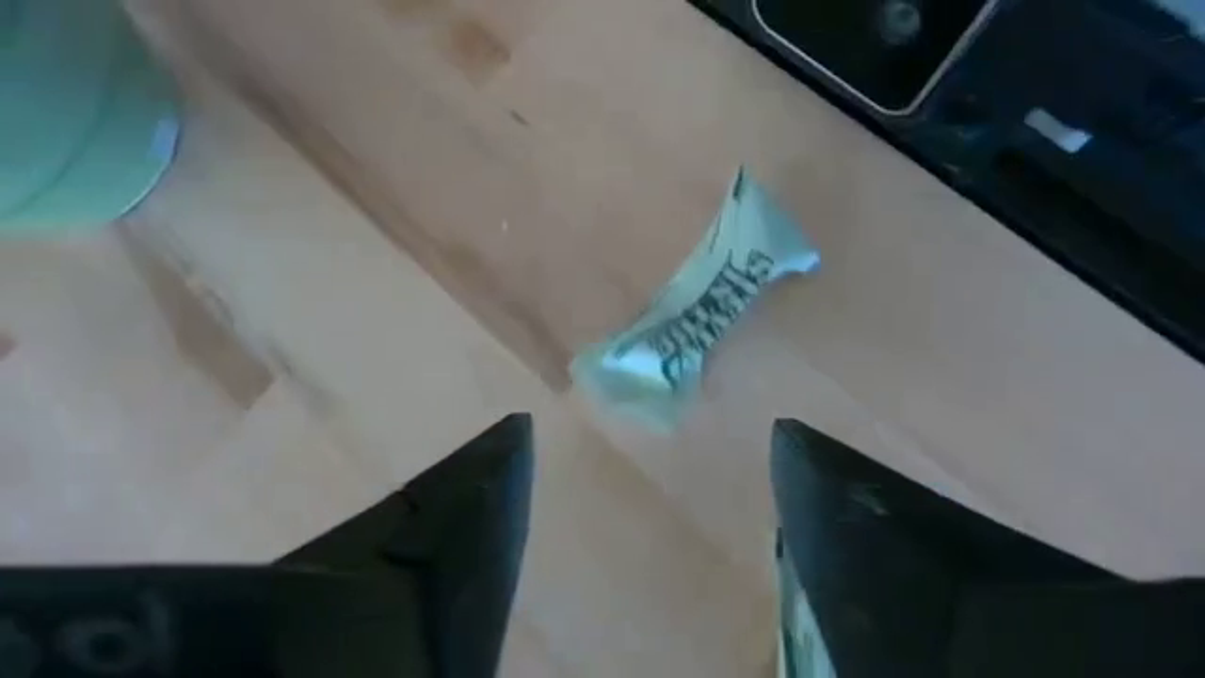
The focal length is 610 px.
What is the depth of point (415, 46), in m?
0.165
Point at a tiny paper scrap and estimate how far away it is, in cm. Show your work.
Location: (637, 370)
Edge pixels: (611, 409), (783, 211)
Span in pixels = √((783 − 611)² + (409 − 211)²) = 262 px
Actual span ≈ 6.1 cm
Distance = focal length × actual span / span in pixels = 610 × 6.1 / 262 = 14.2 cm
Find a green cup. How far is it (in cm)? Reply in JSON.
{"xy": [89, 121], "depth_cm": 13.8}
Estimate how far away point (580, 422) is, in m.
0.142
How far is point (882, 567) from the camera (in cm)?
7.5
